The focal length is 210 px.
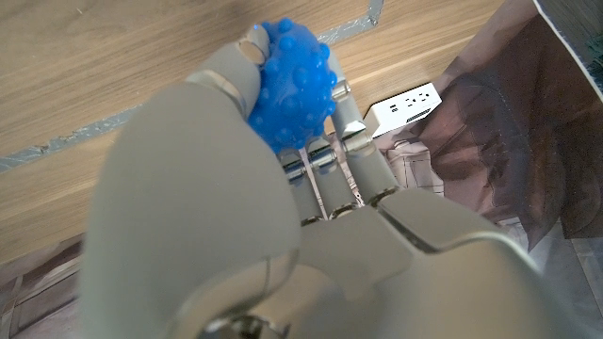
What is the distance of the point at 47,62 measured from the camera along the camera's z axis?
0.519 feet

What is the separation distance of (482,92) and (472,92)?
22 mm

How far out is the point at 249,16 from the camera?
0.600 feet

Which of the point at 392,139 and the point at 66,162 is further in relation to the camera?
the point at 392,139

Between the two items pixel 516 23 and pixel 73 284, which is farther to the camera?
pixel 516 23

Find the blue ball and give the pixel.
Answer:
(293, 85)

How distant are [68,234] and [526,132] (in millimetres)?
1018

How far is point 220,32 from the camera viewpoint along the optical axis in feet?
0.611

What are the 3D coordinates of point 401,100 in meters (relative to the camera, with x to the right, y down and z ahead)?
(0.215, -0.139, 0.432)

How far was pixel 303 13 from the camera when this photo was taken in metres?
0.199

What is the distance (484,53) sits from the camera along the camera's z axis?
19.76 inches

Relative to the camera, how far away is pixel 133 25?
0.157 metres

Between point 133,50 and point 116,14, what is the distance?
0.027 meters

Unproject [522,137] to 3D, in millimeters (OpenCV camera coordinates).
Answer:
(506, -75, 474)

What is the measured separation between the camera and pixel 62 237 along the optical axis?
1.470ft

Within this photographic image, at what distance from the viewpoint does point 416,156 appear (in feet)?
1.566

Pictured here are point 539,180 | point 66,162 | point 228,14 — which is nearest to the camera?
point 228,14

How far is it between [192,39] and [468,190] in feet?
1.843
